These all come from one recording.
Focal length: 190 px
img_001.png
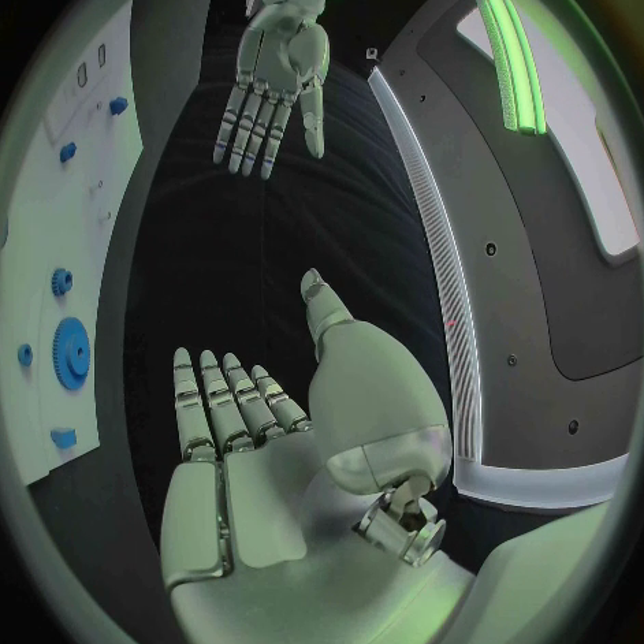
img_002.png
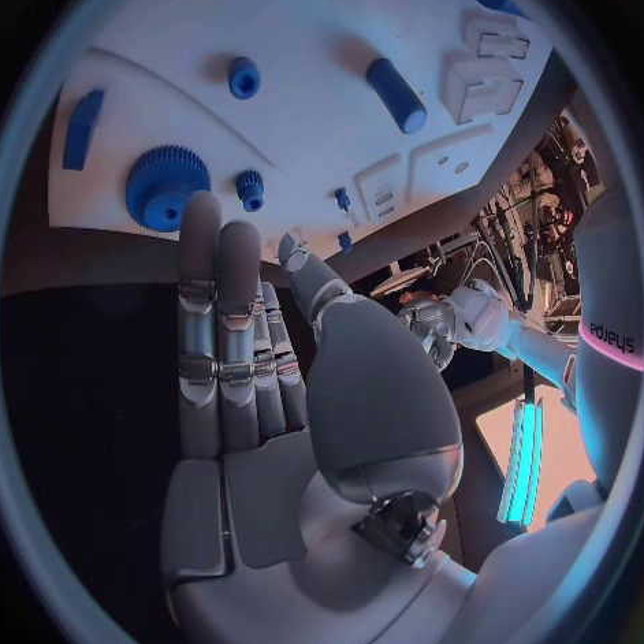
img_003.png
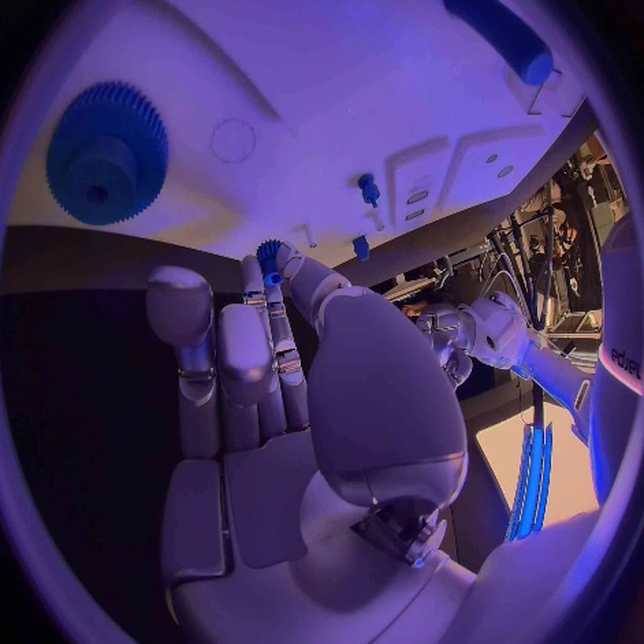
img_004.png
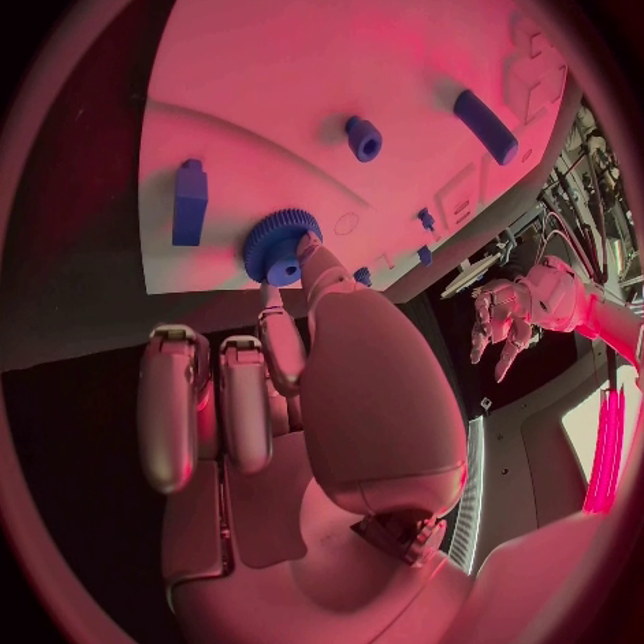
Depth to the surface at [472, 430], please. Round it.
1.90 m
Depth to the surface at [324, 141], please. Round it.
0.07 m
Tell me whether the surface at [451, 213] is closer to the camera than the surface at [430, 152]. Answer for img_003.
No
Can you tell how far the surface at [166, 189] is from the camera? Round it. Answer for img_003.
0.07 m
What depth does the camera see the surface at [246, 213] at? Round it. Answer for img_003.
0.12 m
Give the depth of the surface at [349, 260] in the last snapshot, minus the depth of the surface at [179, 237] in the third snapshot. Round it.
0.09 m
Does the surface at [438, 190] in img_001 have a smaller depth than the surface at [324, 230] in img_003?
No
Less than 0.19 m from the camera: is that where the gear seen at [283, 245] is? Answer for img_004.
Yes
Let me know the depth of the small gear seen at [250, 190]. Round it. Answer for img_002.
0.11 m
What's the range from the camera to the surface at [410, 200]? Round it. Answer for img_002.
0.23 m
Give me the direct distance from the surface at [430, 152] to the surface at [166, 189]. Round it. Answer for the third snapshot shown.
0.17 m
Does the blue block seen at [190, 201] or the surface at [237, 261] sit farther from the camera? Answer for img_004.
The surface at [237, 261]
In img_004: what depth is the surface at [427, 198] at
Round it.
0.15 m
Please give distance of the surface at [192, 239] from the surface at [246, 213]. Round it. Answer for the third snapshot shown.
0.05 m
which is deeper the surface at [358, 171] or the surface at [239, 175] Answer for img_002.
The surface at [358, 171]
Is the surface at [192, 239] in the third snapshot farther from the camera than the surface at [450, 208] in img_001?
No
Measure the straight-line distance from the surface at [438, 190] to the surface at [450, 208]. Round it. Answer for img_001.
0.20 m
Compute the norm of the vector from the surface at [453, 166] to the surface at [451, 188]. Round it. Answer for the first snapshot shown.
0.17 m
